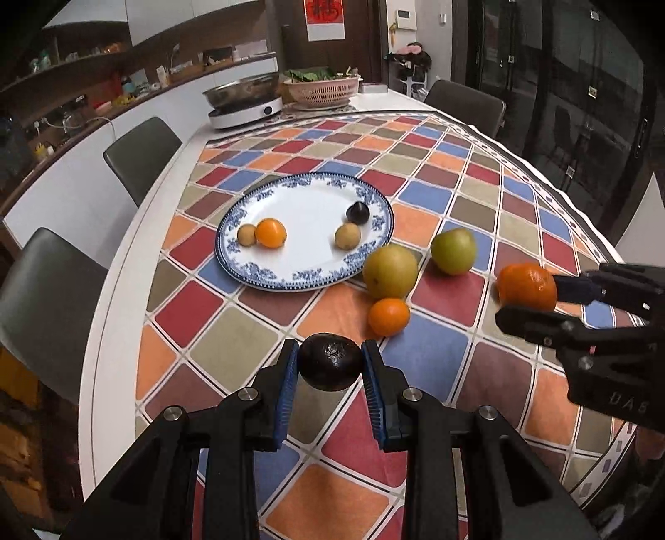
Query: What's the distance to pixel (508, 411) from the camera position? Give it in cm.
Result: 15.5 cm.
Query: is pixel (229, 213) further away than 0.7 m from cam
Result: No.
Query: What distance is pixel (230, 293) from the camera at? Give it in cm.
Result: 25.6 cm.
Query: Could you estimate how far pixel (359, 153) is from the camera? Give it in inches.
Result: 17.1 in.
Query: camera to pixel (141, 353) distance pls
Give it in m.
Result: 0.214 m.
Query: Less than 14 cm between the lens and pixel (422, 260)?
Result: No.
